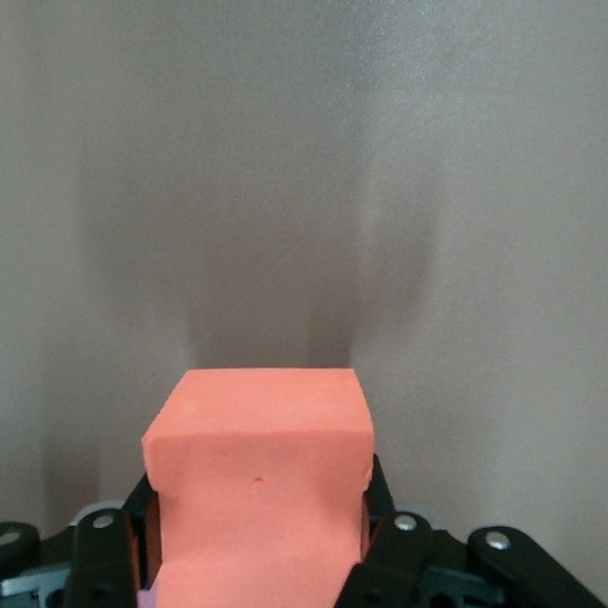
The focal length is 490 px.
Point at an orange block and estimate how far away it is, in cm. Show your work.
Position in the image: (259, 455)
Edges: (155, 488), (365, 488)
Apparent span = 365 - 155 = 210 px
Physical span ≈ 5.7 cm
Depth = focal length · physical span / apparent span = 490 · 5.7 / 210 = 13.3 cm
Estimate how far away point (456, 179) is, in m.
0.20
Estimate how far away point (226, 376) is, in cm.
16.6
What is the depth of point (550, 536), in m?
0.22
